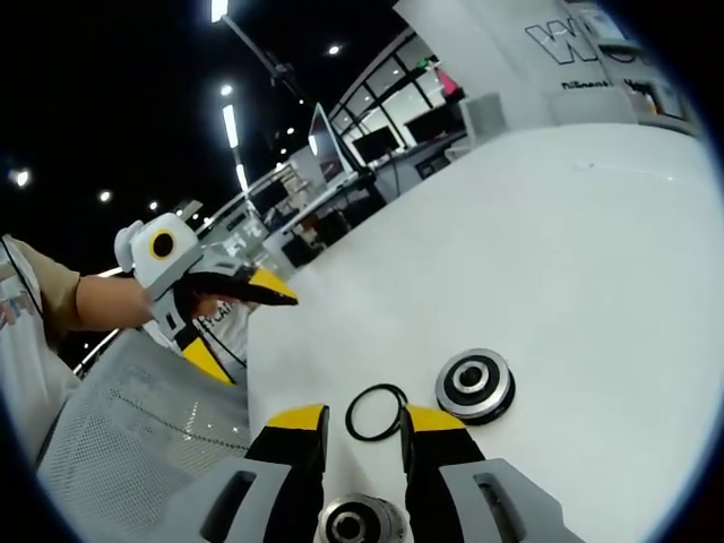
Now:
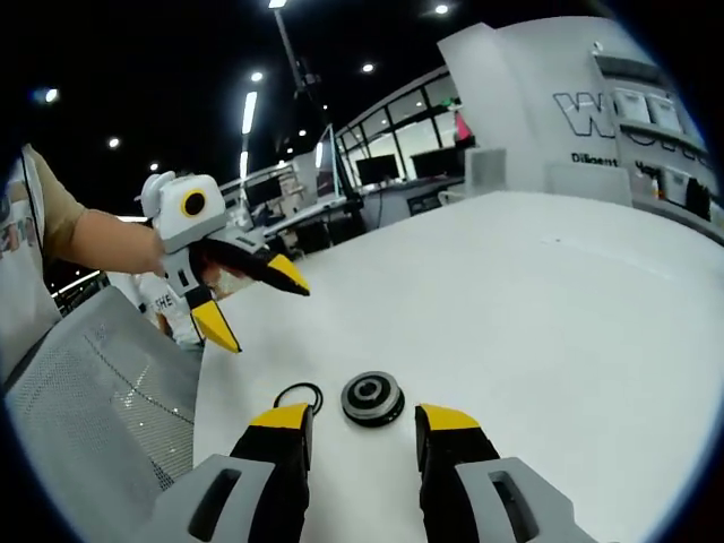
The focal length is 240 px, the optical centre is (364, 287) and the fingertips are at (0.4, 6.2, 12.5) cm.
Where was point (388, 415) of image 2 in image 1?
[500, 406]
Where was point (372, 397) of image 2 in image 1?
[479, 387]
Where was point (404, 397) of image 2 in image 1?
[511, 376]
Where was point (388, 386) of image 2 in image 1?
[496, 368]
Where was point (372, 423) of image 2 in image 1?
[482, 420]
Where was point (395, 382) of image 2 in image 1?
[502, 362]
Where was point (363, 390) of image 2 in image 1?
[465, 379]
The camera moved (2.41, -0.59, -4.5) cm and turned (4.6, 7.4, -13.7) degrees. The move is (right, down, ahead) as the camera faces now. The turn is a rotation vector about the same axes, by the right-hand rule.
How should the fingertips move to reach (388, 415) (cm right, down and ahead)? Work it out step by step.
Match in image 1: (500, 406)
Lens distortion: too large to triangulate
Depth ≈ 14.1 cm
Right of the camera ≈ 1.6 cm
Down from the camera ≈ 8.4 cm
From the fingertips = (right, down, depth) - fingertips = (1.6, 8.4, 14.1) - (0.4, 6.2, 12.5) = (1.2, 2.2, 1.6) cm
Between the fingers? no
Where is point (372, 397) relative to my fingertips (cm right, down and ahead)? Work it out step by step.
Match in image 1: (479, 387)
Lens distortion: too large to triangulate
Depth ≈ 14.8 cm
Right of the camera ≈ 0.5 cm
Down from the camera ≈ 7.4 cm
From the fingertips = (right, down, depth) - fingertips = (0.5, 7.4, 14.8) - (0.4, 6.2, 12.5) = (0.1, 1.2, 2.3) cm
Between the fingers? no
